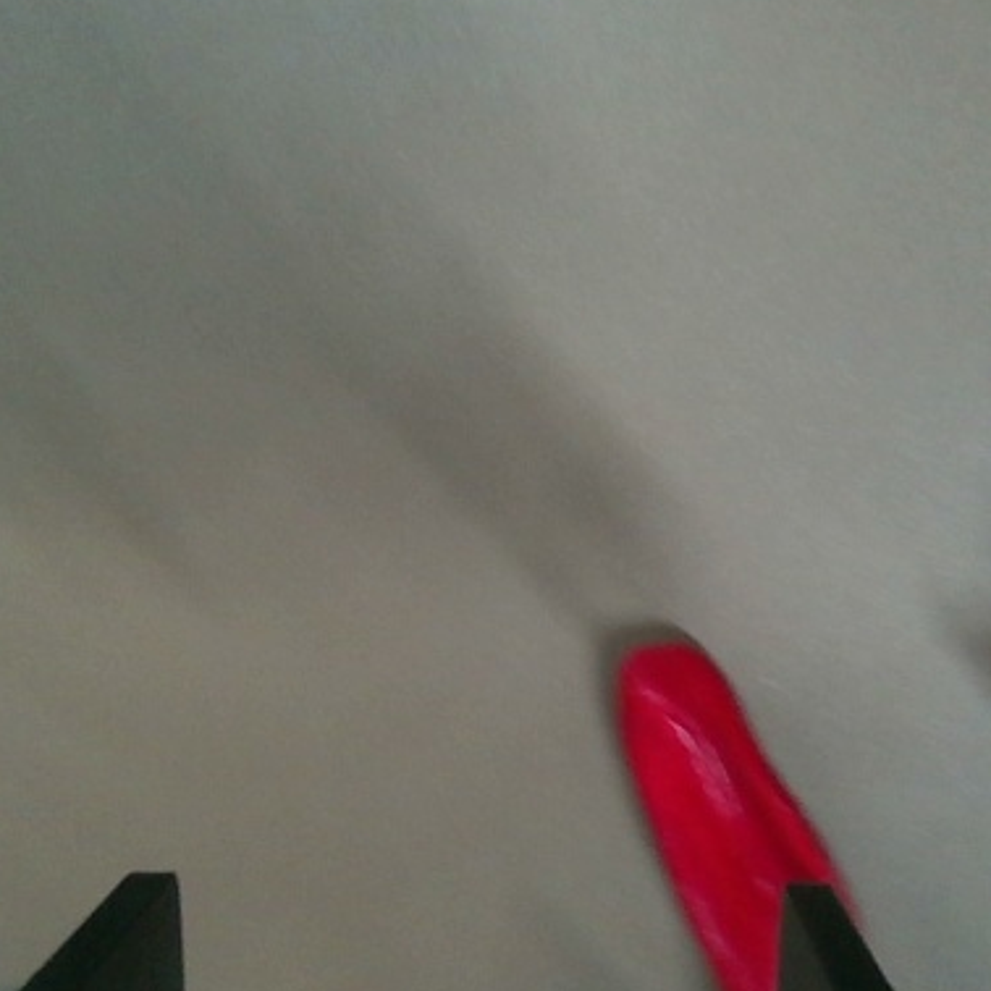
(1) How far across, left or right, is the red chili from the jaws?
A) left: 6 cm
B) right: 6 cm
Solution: B)
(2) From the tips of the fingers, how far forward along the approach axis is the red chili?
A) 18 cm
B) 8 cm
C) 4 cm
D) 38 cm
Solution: B)
